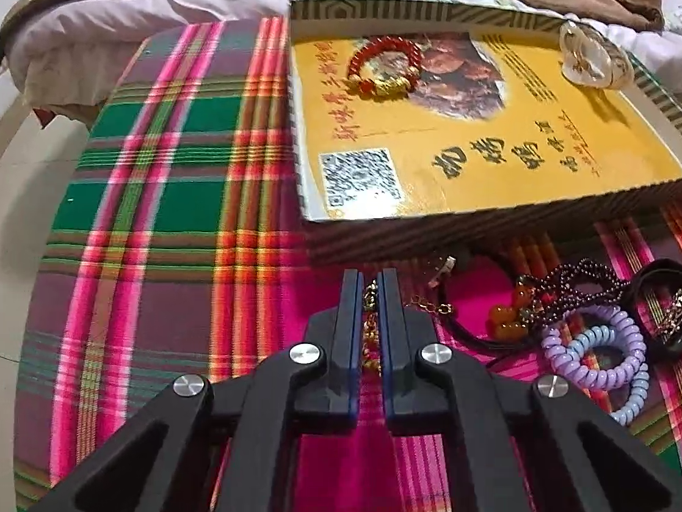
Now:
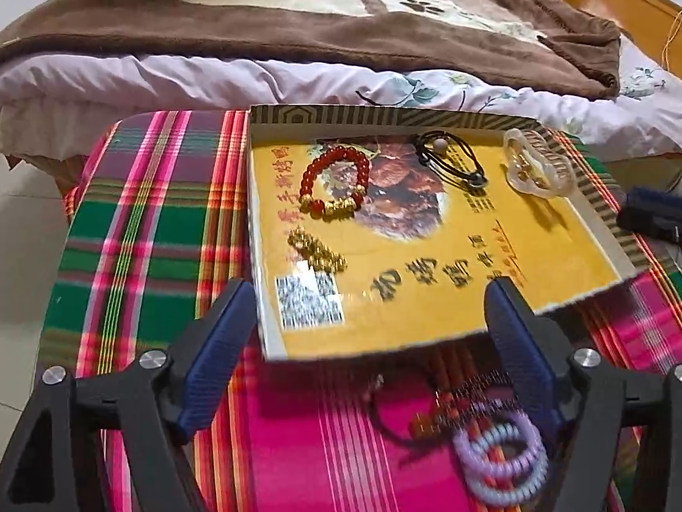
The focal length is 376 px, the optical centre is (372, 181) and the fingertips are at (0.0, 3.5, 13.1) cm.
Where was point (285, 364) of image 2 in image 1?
[331, 235]
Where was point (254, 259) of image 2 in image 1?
[296, 138]
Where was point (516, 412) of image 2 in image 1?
[612, 308]
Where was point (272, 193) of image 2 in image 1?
[315, 79]
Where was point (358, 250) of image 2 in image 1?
[415, 128]
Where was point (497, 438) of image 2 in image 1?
[593, 342]
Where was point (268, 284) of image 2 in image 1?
[312, 161]
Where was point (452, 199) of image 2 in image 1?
[513, 87]
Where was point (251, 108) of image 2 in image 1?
[290, 8]
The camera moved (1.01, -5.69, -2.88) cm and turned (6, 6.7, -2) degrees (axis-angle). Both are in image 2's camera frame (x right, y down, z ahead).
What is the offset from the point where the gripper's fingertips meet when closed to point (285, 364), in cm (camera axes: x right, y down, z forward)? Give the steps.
In image 1: (331, 235)
Lens distortion: too large to triangulate
Depth ~ 16.8 cm
Right of the camera ~ -4.3 cm
Down from the camera ~ 9.1 cm
From the fingertips = (right, down, depth) - fingertips = (-4.3, 9.1, 16.8) - (0.0, 3.5, 13.1) = (-4.3, 5.6, 3.7) cm
Between the fingers? no
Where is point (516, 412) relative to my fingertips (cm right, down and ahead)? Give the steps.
In image 1: (612, 308)
Lens distortion: too large to triangulate
Depth ~ 18.2 cm
Right of the camera ~ 8.6 cm
Down from the camera ~ 13.8 cm
From the fingertips = (right, down, depth) - fingertips = (8.6, 13.8, 18.2) - (0.0, 3.5, 13.1) = (8.6, 10.3, 5.1) cm
Between the fingers? no
